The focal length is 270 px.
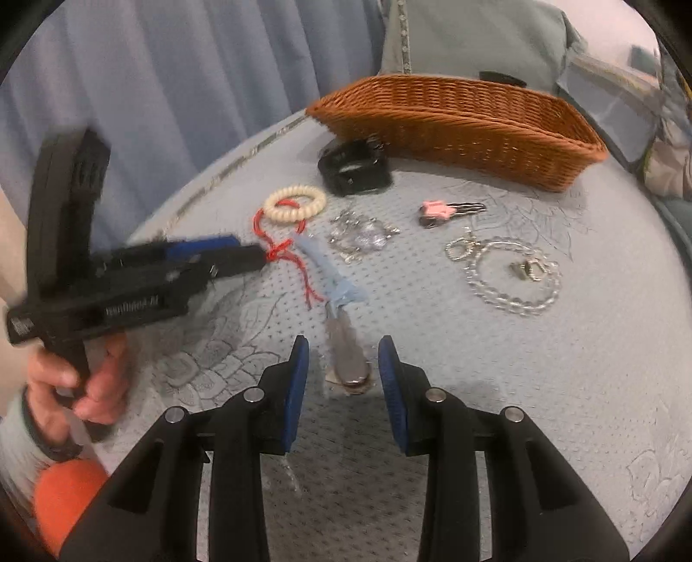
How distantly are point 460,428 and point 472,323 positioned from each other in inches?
3.00

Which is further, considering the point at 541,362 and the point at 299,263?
the point at 299,263

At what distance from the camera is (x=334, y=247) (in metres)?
0.18

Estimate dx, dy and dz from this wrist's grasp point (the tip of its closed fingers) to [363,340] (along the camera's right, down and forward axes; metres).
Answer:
(0.009, -0.006, 0.005)

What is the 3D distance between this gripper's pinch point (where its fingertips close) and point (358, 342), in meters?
0.009

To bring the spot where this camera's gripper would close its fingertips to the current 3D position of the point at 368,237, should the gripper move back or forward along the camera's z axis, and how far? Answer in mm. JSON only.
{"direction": "forward", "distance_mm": 42}

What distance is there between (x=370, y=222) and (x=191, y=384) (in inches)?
6.27

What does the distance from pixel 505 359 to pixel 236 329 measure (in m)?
0.15

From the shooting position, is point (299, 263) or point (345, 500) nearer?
point (345, 500)

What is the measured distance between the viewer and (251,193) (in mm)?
264

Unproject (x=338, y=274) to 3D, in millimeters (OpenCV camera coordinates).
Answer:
(-4, -4, 165)

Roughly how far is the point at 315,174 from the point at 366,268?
14.3 centimetres

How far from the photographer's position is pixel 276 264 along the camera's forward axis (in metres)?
0.18

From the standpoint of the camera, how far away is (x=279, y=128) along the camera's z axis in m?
0.44

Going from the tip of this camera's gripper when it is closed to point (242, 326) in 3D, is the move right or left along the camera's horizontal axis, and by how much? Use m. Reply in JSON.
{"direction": "left", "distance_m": 0.065}

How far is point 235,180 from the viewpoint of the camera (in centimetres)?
30.2

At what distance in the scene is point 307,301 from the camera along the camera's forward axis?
0.518ft

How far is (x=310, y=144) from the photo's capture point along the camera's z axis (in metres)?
0.32

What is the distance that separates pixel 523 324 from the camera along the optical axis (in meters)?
0.12

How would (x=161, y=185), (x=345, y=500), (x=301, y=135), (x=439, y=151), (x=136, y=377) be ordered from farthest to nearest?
(x=161, y=185), (x=301, y=135), (x=439, y=151), (x=136, y=377), (x=345, y=500)

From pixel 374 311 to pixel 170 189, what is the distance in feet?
1.77

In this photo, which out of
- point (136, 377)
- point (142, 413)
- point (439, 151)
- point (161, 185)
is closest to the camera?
point (142, 413)

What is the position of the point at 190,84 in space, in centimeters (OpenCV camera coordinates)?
(-33.0, -41.9, 37.9)

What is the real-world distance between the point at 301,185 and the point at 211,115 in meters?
0.43

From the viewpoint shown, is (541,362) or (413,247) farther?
(413,247)

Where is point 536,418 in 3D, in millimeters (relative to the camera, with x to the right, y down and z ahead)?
(88, 64, 87)

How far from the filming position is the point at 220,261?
0.453ft
